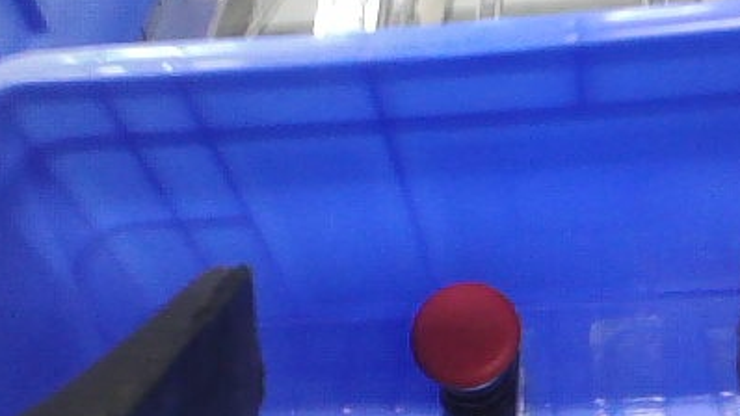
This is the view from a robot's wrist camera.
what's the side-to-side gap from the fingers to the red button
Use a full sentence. The sideways correction needed to align the end effector with the red button is 0.008 m left.
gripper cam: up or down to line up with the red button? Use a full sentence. Seen from the hand camera, aiming at the red button calls for a shift down.
